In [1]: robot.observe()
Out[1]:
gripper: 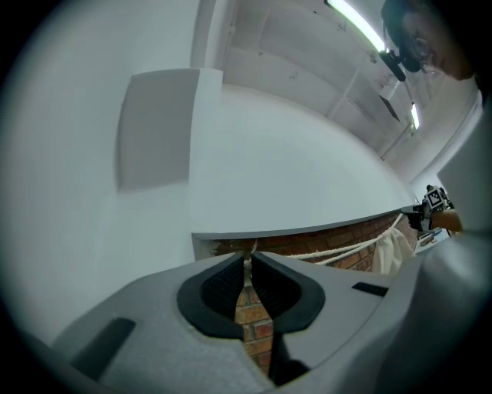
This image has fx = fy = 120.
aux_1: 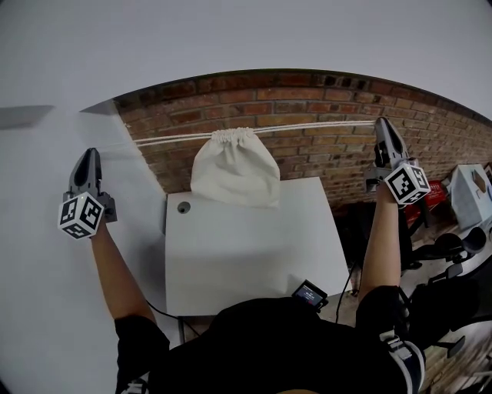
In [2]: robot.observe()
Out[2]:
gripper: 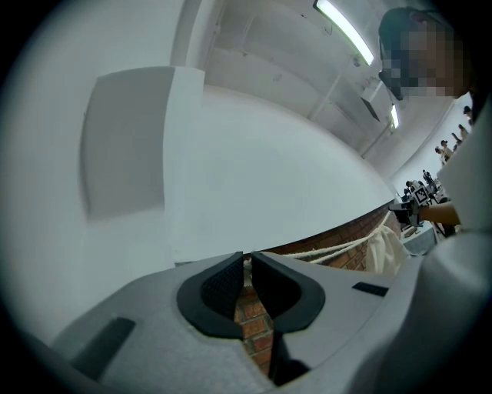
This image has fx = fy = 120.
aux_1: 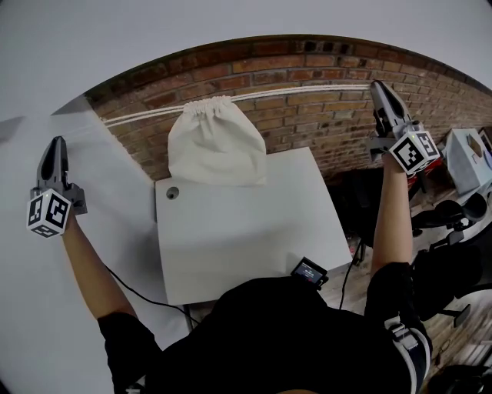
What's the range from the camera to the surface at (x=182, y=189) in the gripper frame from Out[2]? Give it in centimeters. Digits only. 24.1
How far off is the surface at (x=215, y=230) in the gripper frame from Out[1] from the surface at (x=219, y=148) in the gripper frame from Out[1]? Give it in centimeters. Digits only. 25.4
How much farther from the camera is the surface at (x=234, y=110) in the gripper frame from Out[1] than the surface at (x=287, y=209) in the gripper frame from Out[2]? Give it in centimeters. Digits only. 24.2
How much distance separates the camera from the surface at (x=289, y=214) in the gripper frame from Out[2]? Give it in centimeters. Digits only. 31.0
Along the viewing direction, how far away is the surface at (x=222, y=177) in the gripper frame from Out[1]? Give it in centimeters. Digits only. 28.9
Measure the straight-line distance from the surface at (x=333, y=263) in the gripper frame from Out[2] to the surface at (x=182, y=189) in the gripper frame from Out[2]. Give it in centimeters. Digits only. 67.7
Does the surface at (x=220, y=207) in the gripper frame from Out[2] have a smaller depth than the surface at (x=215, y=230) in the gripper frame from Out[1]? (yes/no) No.
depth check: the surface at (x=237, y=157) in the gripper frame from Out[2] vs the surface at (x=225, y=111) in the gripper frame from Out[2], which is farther surface at (x=225, y=111) in the gripper frame from Out[2]
